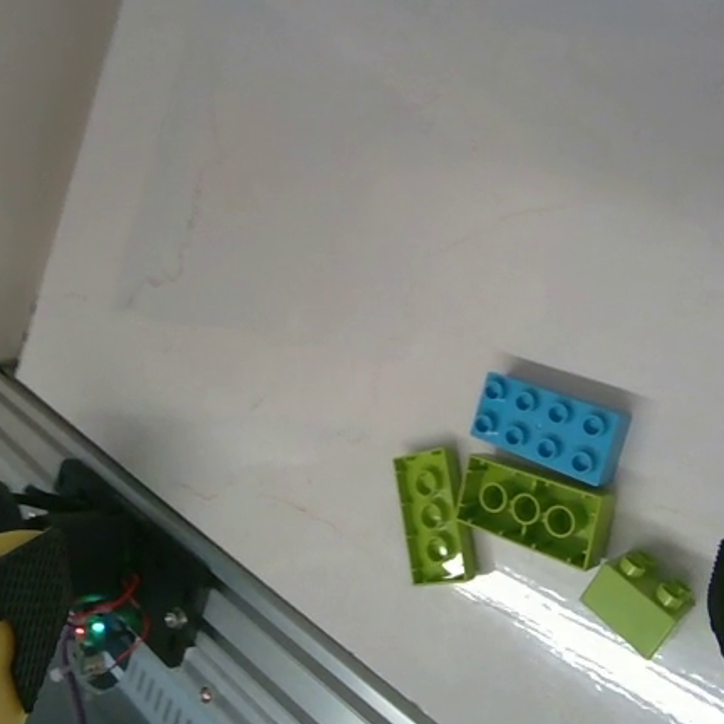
Should a person facing the camera turn left to look at the small green brick at (637,600)?
Yes
Which should a helper touch first if told to work through the objects from right to left in this photo, the small green brick at (637,600) or the narrow green brick at (433,515)?
The small green brick
Would a gripper entering from the right border of the photo reach the blue brick at (552,428) sooner than one entering from the left border?
Yes
After a horizontal flip of this frame, like a selfie preview, where would the blue brick at (552,428) appear: right or left?
Left
